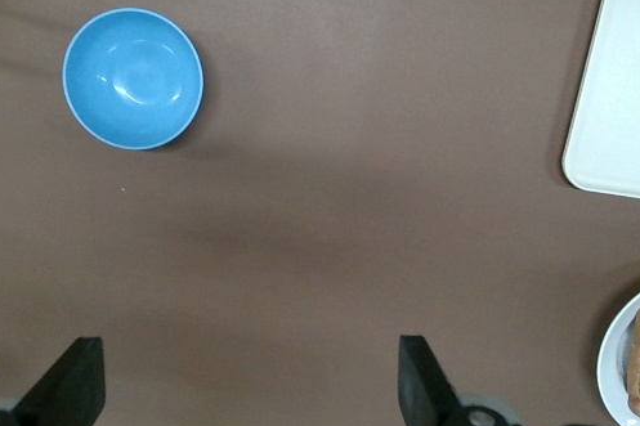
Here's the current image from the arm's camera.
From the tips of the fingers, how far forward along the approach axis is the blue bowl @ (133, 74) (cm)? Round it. roughly 36 cm
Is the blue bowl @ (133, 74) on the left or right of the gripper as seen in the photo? left
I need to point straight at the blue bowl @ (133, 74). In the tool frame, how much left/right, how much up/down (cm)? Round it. 15 cm left, 12 cm up
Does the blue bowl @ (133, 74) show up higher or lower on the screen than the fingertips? higher
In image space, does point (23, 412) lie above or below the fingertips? below
